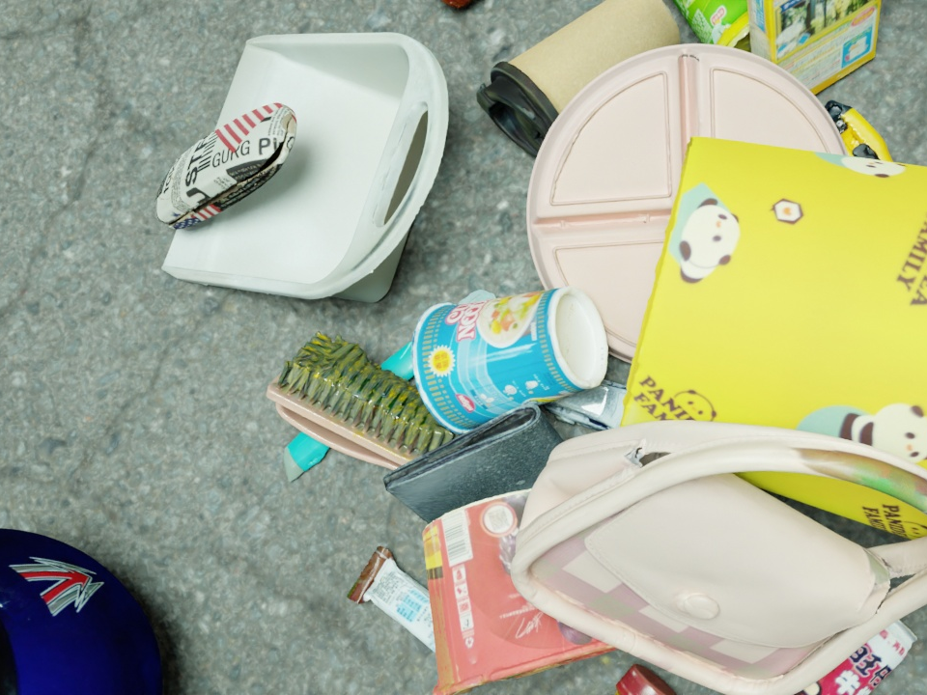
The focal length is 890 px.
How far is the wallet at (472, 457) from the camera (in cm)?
62.4
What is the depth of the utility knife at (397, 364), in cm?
69.1
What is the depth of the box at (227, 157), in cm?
68.6
